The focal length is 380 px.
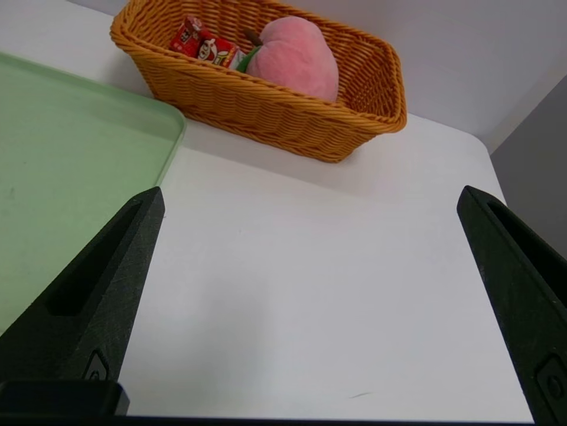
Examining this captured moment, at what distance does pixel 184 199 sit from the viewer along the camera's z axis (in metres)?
0.351

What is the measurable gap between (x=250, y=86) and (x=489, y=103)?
382 millimetres

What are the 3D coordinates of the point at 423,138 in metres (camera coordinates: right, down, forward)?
(0.193, -0.103, 0.531)

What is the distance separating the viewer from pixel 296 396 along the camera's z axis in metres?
0.269

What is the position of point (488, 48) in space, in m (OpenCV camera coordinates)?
(0.262, -0.210, 0.493)

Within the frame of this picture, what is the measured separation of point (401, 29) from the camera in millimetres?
486

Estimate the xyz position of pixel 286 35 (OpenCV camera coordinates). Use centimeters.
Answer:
(0.2, -18.4, 39.8)

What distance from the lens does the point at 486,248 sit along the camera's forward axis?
0.103 metres

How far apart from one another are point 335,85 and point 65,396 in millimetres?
418

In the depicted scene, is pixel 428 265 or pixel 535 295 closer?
pixel 535 295

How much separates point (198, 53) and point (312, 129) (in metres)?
0.157

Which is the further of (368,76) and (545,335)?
(368,76)

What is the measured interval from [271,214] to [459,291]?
7.76 inches

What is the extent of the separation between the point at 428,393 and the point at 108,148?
0.350 m

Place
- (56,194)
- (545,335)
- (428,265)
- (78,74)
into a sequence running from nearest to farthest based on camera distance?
(545,335)
(56,194)
(428,265)
(78,74)

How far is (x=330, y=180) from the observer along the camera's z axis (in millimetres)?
422

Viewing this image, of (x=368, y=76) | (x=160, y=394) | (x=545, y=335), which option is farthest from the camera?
(x=368, y=76)

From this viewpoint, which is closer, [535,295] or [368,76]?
[535,295]

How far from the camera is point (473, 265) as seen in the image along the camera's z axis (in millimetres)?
401

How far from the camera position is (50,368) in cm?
6.1

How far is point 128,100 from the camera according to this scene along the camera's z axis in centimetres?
40.2

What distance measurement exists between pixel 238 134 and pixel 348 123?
0.419 feet

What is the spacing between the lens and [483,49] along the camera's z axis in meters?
0.495
